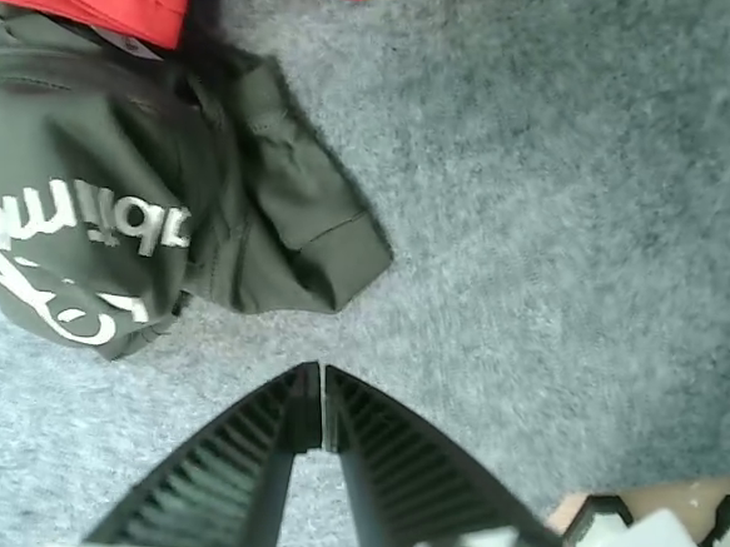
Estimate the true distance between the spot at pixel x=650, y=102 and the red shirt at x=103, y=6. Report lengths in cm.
~19 centimeters

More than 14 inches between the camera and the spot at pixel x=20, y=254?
No

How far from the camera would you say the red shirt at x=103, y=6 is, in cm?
~18 centimeters

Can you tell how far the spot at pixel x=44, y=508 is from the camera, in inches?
~11 inches

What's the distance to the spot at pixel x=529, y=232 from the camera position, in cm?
~22 centimeters

